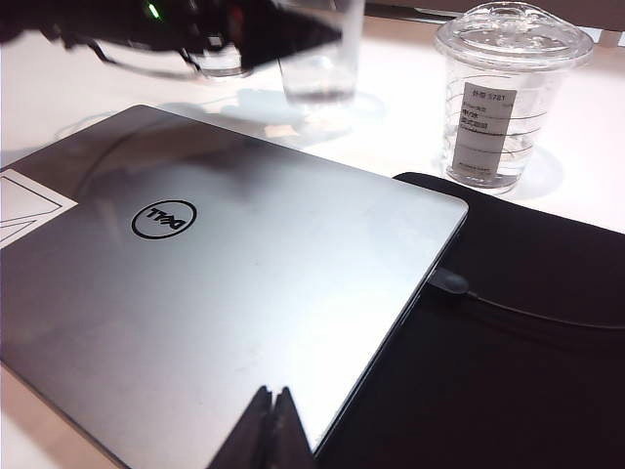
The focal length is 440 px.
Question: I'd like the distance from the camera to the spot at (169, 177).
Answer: The spot at (169, 177) has a depth from the camera of 32.2 cm.

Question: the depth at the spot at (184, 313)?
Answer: The distance from the camera to the spot at (184, 313) is 22.5 cm.

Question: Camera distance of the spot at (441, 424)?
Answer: The photo places the spot at (441, 424) at a depth of 19.4 cm.

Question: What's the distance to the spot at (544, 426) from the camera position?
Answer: In camera coordinates, the spot at (544, 426) has a depth of 19.2 cm.

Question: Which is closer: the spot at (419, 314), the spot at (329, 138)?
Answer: Of the spot at (329, 138) and the spot at (419, 314), the one nearer the lens is the spot at (419, 314).

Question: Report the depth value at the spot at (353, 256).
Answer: In this image, the depth of the spot at (353, 256) is roughly 25.2 cm.

